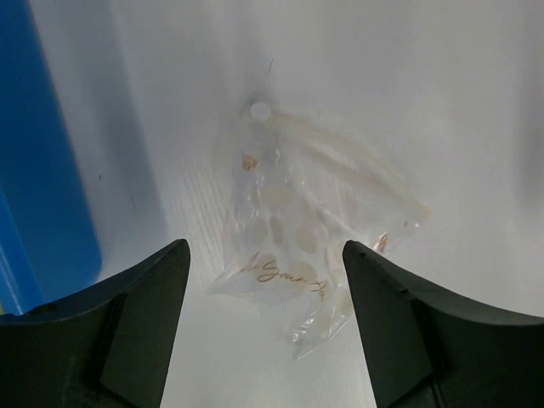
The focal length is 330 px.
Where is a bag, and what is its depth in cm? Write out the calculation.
Pixel: (312, 191)
Opposite edges: (236, 295), (353, 141)
Apparent span = sqrt((353 - 236)**2 + (295 - 141)**2) = 193 px
Physical span ~ 16.6 cm
Depth = focal length * physical span / apparent span = 330 * 16.6 / 193 = 28.4 cm
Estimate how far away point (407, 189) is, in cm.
27.8
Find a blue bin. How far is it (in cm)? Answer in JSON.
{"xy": [49, 254], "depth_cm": 19.5}
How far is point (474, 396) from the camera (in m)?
0.062
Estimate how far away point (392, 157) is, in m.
0.272
